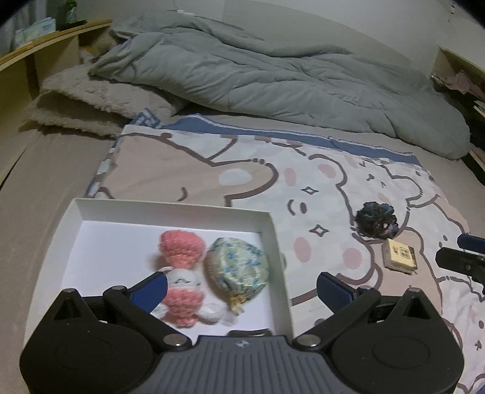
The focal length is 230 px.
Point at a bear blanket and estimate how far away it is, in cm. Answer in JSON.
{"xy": [318, 194], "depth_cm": 43.8}
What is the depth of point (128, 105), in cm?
46.7
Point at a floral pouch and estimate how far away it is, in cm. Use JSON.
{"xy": [236, 268], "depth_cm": 28.3}
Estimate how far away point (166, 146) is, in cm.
44.4
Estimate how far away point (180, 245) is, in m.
0.256
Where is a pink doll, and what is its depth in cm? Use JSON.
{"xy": [181, 272], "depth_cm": 24.6}
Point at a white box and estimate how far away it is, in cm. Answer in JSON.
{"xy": [274, 239], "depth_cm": 31.7}
